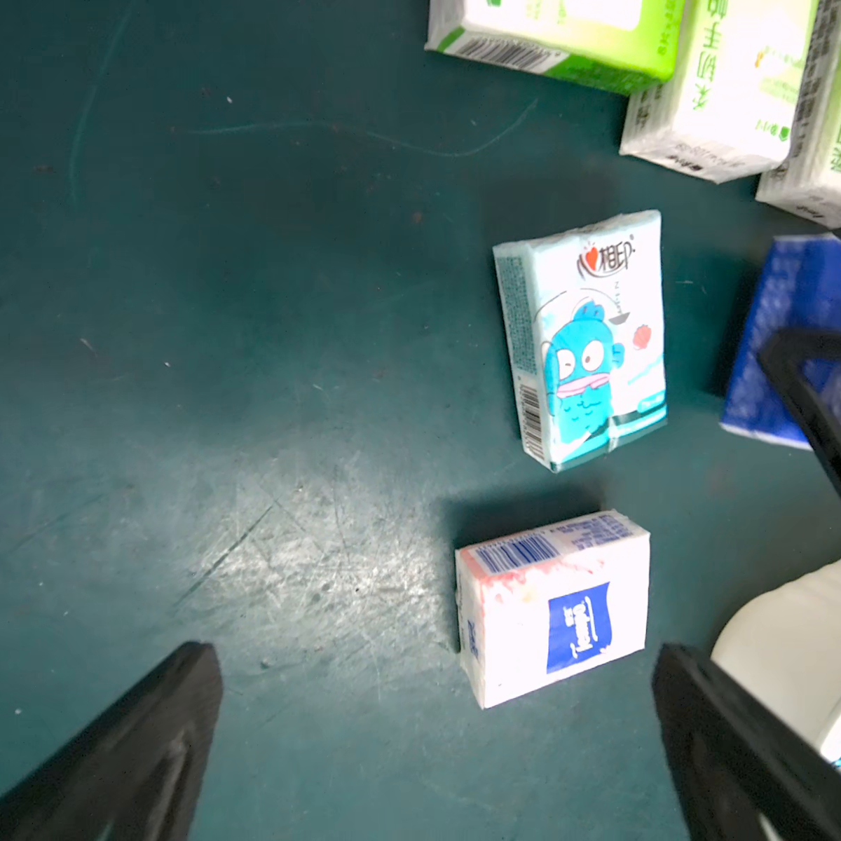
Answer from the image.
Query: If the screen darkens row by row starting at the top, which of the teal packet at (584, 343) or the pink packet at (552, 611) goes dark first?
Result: the teal packet
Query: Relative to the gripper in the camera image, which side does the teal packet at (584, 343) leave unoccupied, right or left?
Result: left
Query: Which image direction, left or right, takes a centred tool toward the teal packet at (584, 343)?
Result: right
